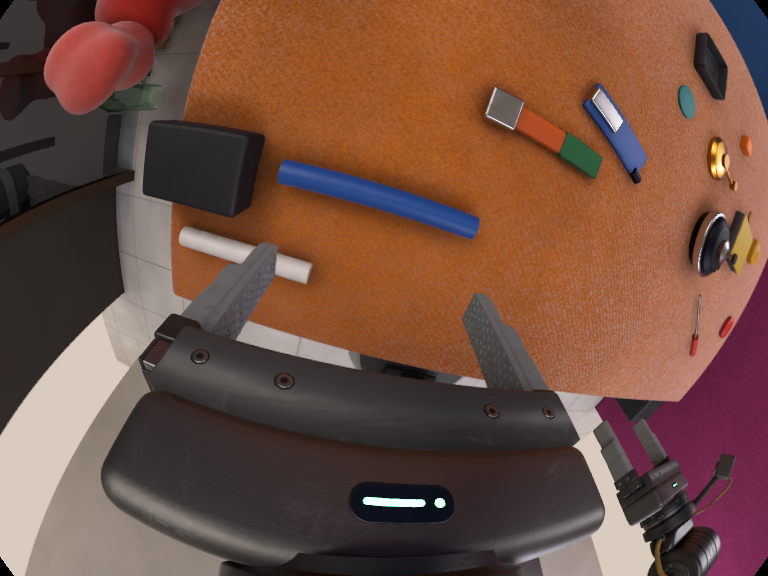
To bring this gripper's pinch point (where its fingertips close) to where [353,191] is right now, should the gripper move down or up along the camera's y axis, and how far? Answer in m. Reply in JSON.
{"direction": "up", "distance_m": 0.095}

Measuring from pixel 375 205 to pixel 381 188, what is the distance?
0.019 meters

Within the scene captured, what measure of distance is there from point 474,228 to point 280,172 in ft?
0.700

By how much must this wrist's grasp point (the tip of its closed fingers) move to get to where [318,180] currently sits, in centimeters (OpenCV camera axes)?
(-6.1, -10.6, 11.2)

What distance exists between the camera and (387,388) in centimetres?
6.3

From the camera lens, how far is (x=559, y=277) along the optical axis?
355mm

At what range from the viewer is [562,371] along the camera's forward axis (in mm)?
457

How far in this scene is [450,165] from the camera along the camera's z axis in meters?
0.284

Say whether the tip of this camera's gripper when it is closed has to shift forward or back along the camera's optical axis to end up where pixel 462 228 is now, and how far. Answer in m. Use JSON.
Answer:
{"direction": "forward", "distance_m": 0.139}

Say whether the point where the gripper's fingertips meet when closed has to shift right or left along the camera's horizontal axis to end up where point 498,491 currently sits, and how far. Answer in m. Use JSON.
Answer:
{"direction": "right", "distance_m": 0.027}

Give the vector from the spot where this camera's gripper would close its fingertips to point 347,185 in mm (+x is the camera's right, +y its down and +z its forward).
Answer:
(-32, -101, 116)

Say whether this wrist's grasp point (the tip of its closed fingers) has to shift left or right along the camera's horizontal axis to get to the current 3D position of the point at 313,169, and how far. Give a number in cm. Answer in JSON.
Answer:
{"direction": "left", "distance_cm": 6.7}

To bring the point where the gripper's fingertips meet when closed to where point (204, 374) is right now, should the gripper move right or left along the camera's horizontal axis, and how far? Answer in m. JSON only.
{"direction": "left", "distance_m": 0.034}

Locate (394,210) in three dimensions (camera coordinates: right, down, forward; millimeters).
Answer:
(11, -80, 284)

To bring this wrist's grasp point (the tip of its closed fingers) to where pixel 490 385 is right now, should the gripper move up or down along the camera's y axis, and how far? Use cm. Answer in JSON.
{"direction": "down", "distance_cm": 4.5}

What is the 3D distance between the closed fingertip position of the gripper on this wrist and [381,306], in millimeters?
221

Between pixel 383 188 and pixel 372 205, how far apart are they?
0.021 metres

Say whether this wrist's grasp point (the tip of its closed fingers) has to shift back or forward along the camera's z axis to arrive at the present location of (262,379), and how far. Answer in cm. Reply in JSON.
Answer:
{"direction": "back", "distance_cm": 9.8}

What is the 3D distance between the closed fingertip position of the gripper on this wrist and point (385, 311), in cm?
22.6

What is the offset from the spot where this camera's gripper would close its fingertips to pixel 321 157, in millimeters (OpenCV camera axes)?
(-63, -139, 125)
